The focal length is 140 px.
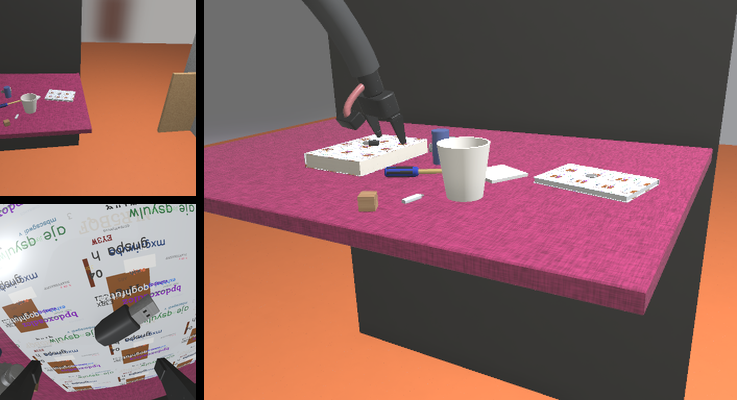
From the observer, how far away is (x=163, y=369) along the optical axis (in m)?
0.085

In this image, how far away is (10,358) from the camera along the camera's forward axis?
0.479ft

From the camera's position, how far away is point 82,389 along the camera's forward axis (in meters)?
0.138

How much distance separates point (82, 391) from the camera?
0.720 ft

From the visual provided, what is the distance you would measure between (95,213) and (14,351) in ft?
0.520

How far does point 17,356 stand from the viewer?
0.143 meters

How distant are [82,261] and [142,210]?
0.032m

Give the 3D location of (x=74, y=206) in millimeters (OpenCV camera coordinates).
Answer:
(-8, -34, 43)

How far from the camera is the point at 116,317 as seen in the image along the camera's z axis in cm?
6.6

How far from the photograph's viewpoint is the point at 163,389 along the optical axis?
10.77 inches

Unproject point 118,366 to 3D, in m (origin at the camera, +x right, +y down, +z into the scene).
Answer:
(0.017, 0.052, 0.109)

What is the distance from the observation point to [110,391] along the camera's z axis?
0.228 metres

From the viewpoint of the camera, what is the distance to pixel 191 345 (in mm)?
106

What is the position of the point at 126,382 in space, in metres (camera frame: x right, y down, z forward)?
(0.032, 0.087, 0.135)
